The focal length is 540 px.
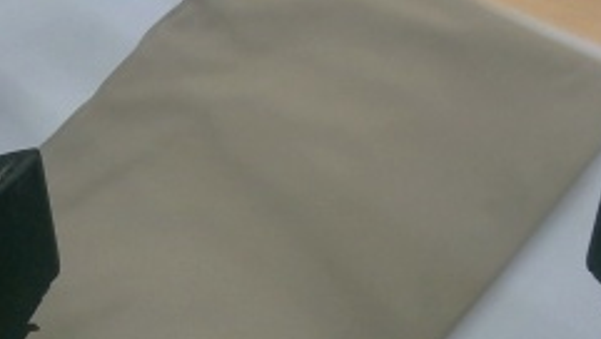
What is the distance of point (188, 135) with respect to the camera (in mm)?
233

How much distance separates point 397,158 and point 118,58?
0.148 meters

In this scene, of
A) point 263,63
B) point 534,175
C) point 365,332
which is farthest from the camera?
point 263,63

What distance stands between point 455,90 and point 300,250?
0.318 ft

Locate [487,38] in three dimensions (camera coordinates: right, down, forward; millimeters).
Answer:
(84, -59, 246)

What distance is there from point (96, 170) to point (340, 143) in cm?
10.4

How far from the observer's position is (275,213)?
0.679 ft

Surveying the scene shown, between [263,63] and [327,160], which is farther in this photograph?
[263,63]

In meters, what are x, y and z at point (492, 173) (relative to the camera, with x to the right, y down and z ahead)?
(0.072, 0.001, 0.207)

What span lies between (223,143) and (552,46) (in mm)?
149

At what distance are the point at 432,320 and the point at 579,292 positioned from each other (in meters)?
0.049

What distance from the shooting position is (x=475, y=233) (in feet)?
0.638

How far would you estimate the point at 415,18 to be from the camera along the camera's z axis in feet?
0.851

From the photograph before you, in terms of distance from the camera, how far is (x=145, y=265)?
0.199m

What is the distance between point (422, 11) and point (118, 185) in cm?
16.2

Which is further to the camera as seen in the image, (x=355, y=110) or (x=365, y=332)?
(x=355, y=110)

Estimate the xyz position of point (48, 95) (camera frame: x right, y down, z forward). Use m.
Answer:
(-0.122, -0.036, 0.258)

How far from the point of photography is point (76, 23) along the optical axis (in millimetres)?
287

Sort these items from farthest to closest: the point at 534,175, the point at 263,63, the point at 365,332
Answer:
the point at 263,63 > the point at 534,175 > the point at 365,332

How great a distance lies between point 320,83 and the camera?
24.3 centimetres

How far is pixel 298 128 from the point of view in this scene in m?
0.230

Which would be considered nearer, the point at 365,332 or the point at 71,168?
the point at 365,332

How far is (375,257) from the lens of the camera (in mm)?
193
